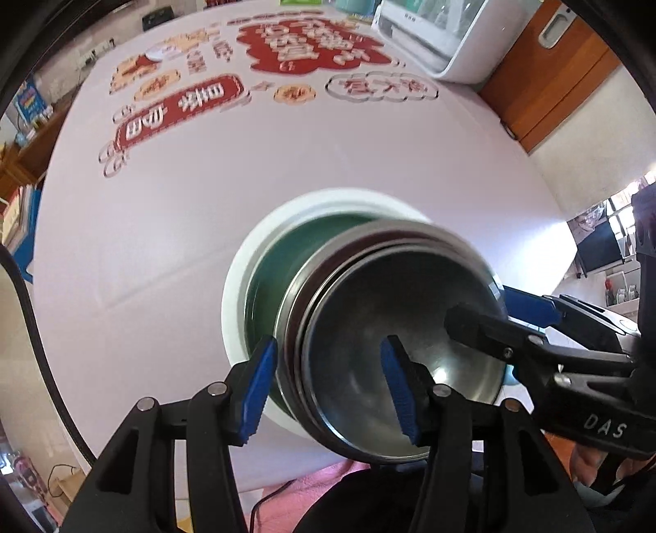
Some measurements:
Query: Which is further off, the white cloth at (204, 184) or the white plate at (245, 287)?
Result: the white cloth
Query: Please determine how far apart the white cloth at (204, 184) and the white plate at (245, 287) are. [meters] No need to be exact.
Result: approx. 0.13 m
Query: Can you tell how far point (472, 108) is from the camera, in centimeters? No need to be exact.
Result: approx. 33 cm
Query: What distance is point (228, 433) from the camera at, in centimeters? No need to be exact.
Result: approx. 6 cm
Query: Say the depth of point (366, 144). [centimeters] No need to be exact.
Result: approx. 27 cm
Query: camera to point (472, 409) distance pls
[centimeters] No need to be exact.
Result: approx. 6 cm
